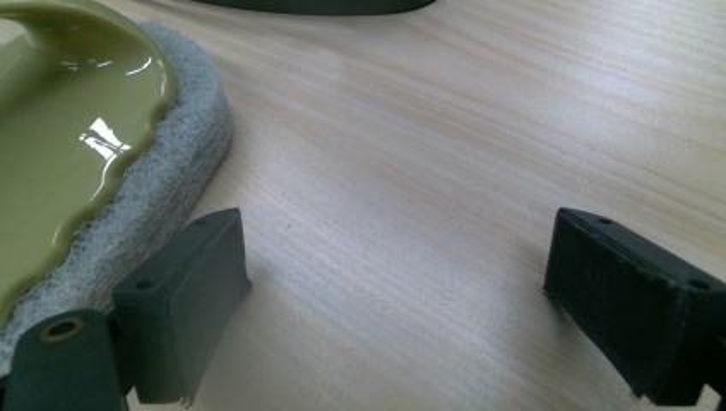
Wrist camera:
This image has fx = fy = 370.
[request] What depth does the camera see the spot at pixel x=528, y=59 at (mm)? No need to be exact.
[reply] approximately 143 mm
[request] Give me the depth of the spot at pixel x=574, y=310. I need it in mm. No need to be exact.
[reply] approximately 81 mm
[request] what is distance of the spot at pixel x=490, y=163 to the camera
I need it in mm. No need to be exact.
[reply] approximately 120 mm
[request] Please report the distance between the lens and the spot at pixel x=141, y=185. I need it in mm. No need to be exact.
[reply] approximately 93 mm
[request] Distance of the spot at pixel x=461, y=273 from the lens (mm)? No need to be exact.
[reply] approximately 103 mm
